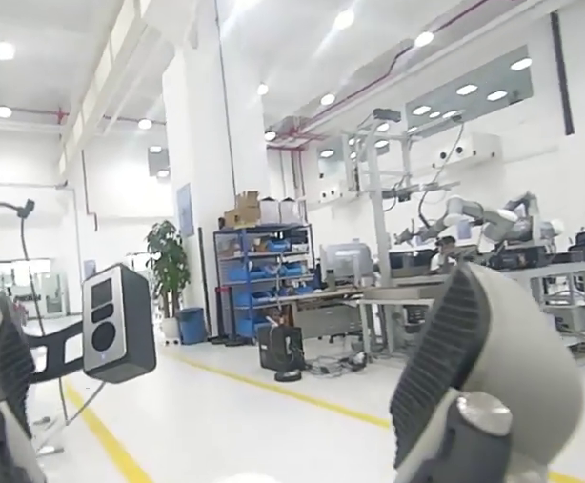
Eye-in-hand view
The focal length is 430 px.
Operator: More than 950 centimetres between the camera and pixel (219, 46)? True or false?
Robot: false
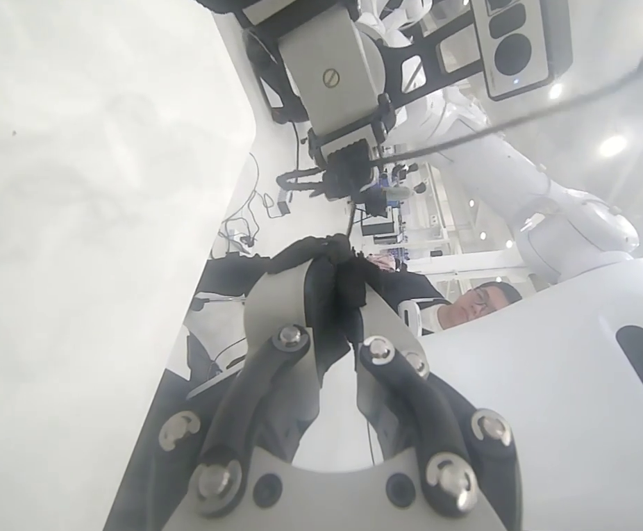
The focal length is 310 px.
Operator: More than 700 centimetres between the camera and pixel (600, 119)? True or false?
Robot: false
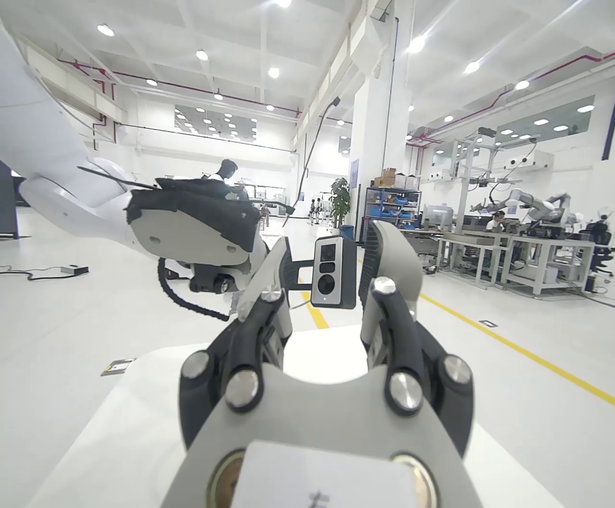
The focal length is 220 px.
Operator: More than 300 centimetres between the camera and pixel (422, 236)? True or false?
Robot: true
